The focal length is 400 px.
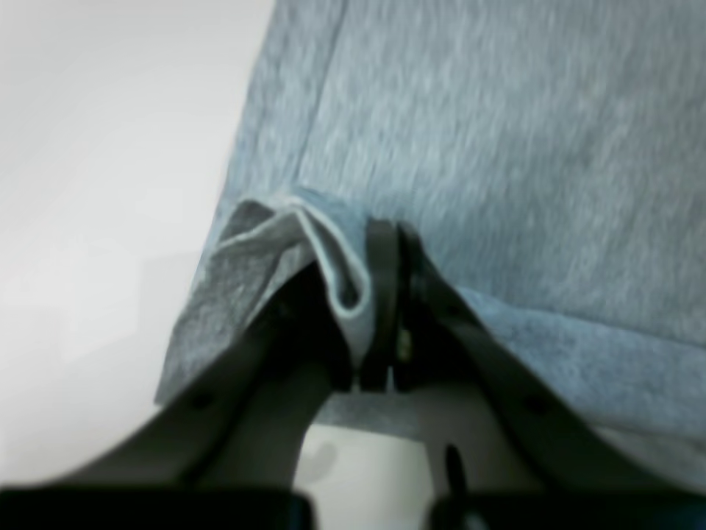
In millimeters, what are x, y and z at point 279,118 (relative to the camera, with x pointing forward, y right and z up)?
(174, -31, 63)

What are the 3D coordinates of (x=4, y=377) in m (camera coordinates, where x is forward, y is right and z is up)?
(0.160, -0.133, -0.043)

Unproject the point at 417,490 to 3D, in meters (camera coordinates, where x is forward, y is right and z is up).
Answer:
(0.202, 0.033, -0.116)

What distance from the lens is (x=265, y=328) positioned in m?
0.083

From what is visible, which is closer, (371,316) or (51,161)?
(371,316)

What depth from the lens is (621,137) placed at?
0.603 feet

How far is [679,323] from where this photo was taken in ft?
0.598

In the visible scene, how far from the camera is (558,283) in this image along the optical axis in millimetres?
166

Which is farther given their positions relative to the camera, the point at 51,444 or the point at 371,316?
the point at 51,444

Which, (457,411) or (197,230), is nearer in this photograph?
(457,411)

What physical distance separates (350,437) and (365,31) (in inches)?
7.41

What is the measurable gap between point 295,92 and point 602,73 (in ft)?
0.478

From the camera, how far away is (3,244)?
158 mm

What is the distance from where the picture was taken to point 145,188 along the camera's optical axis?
16.9 cm

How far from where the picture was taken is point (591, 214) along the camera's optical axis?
0.178 m

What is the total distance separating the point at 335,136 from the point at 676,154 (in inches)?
6.57

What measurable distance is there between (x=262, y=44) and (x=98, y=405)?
165mm

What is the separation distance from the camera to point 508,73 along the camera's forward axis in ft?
0.595

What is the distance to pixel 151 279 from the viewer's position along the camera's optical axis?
171mm

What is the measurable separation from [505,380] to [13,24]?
0.209 meters

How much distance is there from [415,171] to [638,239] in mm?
112
